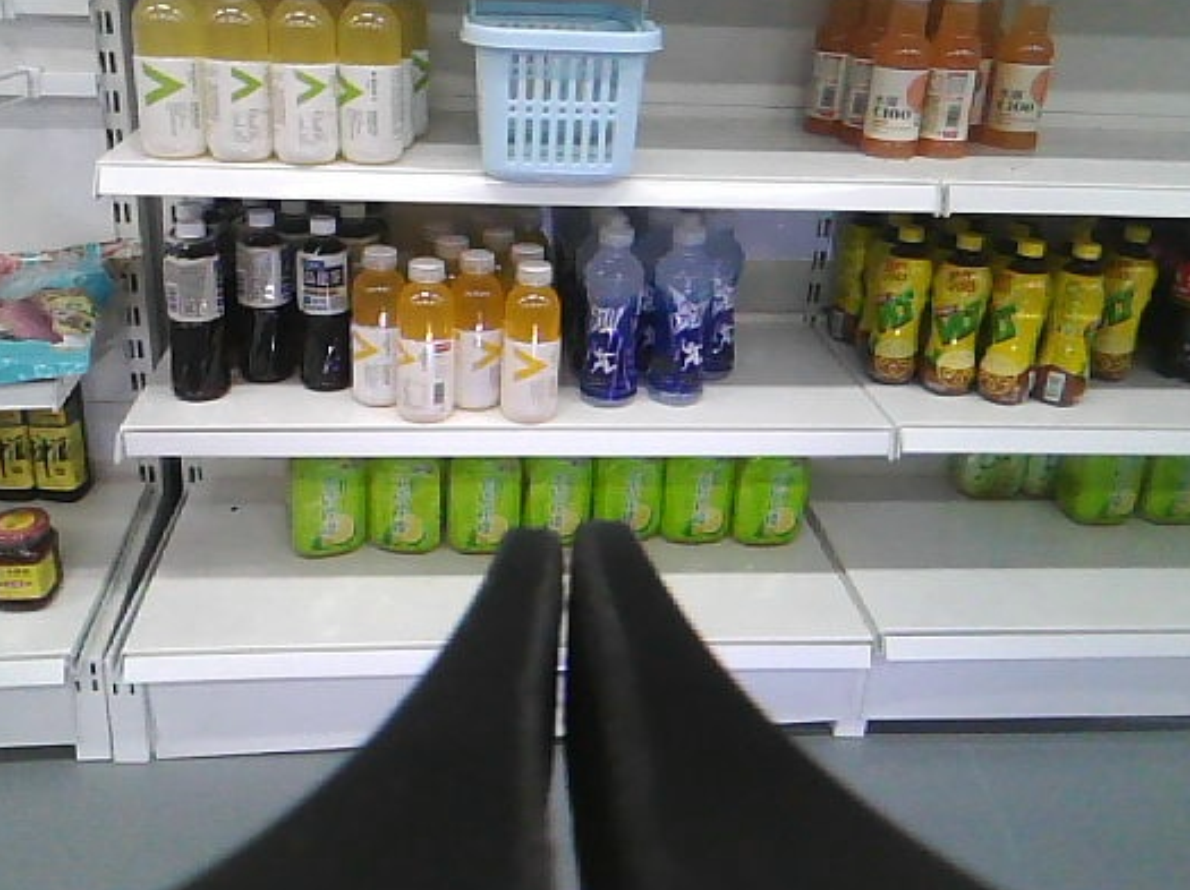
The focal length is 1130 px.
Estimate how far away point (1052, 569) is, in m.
1.549
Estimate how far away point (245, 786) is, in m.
1.336
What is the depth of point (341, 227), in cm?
134.0
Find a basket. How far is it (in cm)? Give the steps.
Location: (561, 64)
Endpoints: (477, 72), (642, 72)
Size in pixels = 642 - 477 = 165 px
Physical size: about 16.3 cm
Distance from the camera = focal length * physical size / size in pixels = 1130 * 16.3 / 165 = 111.6 cm
